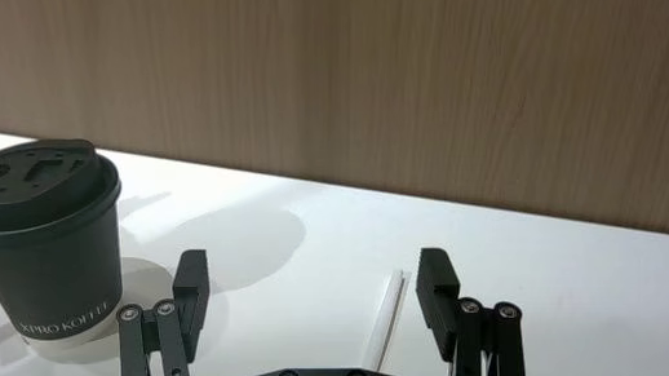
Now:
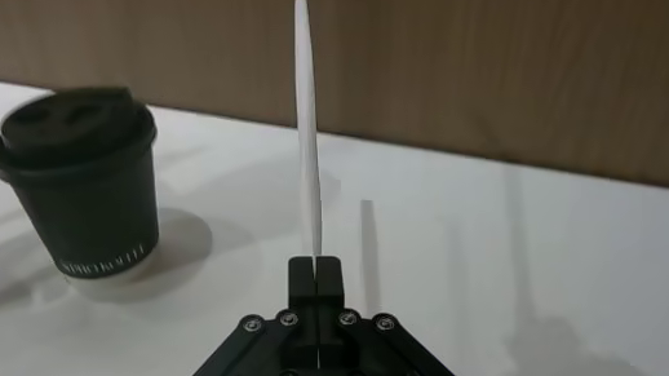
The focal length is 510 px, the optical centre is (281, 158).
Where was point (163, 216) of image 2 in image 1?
[125, 268]
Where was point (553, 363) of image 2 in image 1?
out of view
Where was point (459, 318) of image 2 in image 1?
out of view
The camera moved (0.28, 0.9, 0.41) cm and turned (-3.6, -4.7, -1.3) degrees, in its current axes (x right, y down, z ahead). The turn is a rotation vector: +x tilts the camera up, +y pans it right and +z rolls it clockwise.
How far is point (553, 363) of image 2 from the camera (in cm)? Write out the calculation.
Same point in image 1: out of view, so can't triangulate
Depth by eye ≈ 22.8 cm
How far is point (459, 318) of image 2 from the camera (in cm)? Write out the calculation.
Same point in image 1: out of view, so can't triangulate
Depth by eye ≈ 25.1 cm
